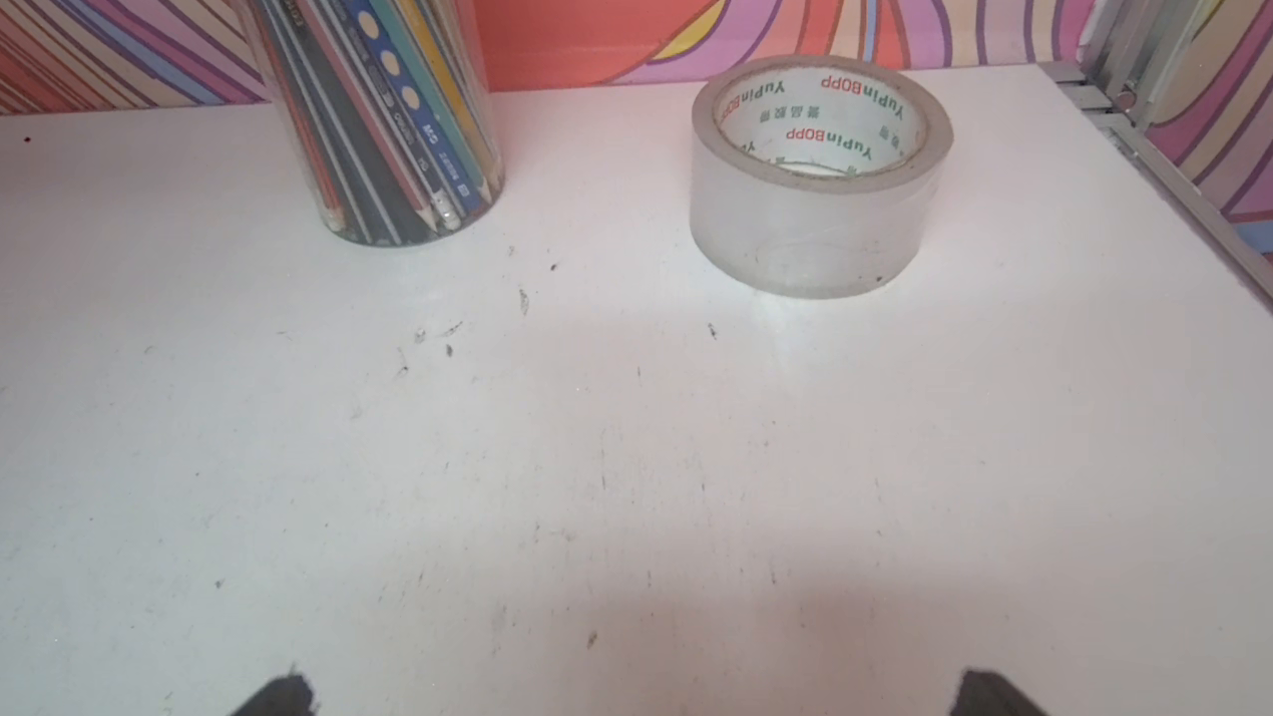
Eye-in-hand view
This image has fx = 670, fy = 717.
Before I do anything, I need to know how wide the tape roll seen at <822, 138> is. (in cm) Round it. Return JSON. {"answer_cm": 9}
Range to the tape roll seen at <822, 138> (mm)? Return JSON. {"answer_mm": 309}
